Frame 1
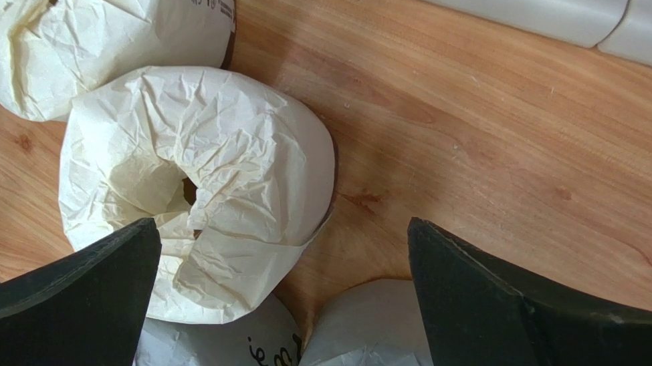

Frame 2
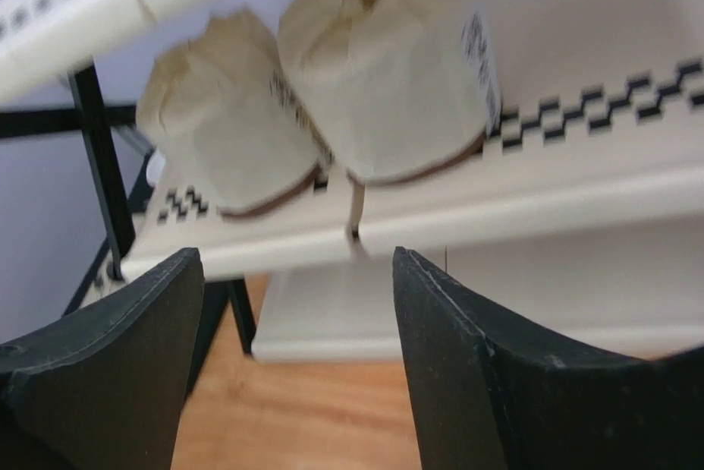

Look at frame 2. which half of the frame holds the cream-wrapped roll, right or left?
Left
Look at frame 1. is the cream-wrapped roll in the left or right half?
Left
